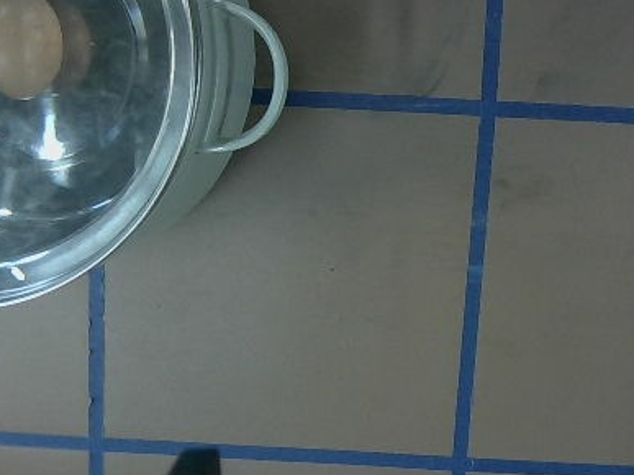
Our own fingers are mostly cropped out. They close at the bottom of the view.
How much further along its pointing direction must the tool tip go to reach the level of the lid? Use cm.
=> about 23.9 centimetres
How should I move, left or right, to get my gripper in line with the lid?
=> left
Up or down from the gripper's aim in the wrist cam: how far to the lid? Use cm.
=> up by 10.6 centimetres
